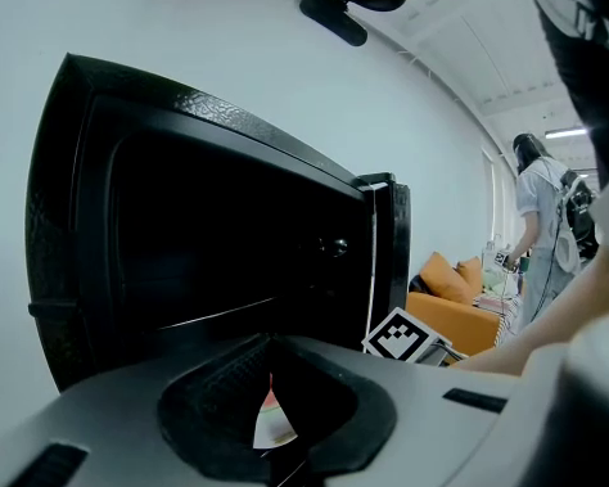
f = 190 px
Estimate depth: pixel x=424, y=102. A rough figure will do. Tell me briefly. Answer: 5 ft.
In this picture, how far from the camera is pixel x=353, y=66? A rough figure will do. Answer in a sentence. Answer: Its depth is about 3 ft.
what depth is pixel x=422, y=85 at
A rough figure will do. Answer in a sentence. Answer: Pixel x=422, y=85 sits about 5 ft away.
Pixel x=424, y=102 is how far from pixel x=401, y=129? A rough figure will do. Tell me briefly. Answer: Estimated: 2 ft.
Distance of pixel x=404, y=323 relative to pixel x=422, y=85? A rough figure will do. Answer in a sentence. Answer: That's roughly 7 ft.
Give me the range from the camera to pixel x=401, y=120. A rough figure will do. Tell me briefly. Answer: About 4 ft.
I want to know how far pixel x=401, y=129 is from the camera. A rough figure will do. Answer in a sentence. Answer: It's about 4 ft away.
